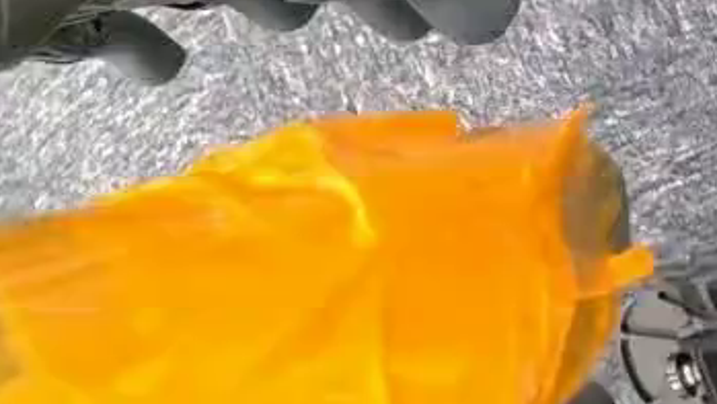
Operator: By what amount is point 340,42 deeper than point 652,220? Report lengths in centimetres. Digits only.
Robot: 8.4
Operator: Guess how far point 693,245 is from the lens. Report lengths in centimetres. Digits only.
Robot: 44.4
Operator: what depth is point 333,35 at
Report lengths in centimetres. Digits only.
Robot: 54.0
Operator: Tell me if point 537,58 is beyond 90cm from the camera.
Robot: no
